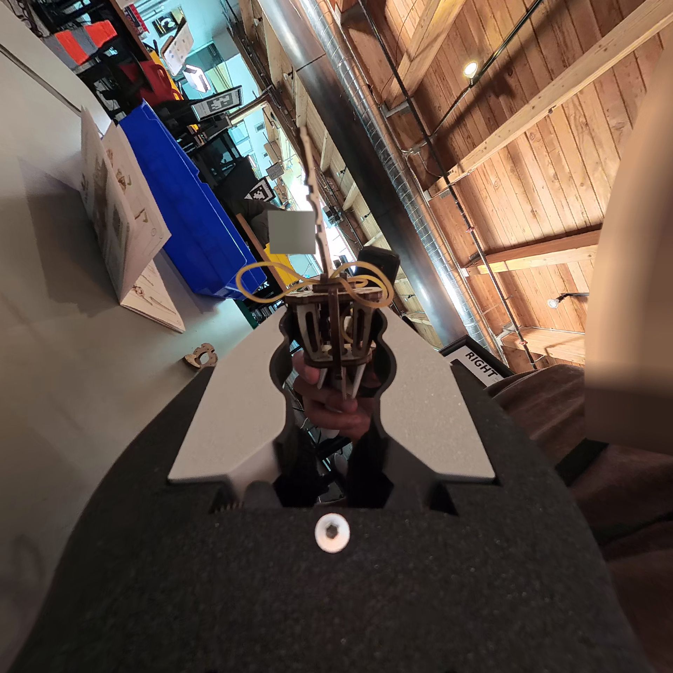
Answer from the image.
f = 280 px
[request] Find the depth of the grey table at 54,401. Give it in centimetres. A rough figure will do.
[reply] roughly 16 centimetres
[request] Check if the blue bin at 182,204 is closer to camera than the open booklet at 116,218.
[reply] nope
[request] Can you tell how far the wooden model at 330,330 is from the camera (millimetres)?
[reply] roughly 133 millimetres
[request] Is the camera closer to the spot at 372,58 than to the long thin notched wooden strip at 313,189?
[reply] nope
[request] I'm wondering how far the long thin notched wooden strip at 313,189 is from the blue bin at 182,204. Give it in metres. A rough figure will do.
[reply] roughly 0.42 metres
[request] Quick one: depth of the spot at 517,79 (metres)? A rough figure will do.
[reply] roughly 2.51 metres
